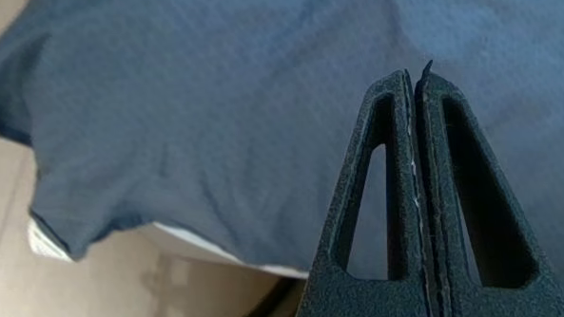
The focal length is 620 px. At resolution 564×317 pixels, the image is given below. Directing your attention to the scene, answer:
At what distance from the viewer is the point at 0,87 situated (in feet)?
1.352

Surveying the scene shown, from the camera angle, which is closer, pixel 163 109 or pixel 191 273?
pixel 163 109

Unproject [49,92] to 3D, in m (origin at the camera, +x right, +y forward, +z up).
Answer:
(-0.136, 0.384, 0.040)

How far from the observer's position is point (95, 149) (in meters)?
0.399

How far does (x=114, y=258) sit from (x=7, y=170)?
0.621 ft

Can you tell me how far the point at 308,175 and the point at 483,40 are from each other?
14.8cm

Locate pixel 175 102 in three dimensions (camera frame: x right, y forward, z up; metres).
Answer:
(-0.060, 0.364, 0.033)

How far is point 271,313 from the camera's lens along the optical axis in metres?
0.935

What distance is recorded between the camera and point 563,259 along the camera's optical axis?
459 mm

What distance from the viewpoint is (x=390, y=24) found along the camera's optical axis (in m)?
0.381

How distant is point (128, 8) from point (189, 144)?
8.7 centimetres

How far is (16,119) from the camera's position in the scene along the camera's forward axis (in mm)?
461

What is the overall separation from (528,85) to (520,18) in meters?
0.050

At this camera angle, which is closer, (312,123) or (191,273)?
(312,123)

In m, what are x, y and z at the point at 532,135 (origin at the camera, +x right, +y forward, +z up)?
(0.169, 0.401, 0.015)

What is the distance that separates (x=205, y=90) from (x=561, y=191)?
0.252 meters

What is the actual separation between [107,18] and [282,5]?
0.099 meters

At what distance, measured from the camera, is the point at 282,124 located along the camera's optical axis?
378mm

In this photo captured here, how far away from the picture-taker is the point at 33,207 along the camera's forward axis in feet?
1.685

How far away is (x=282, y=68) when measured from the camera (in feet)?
1.210
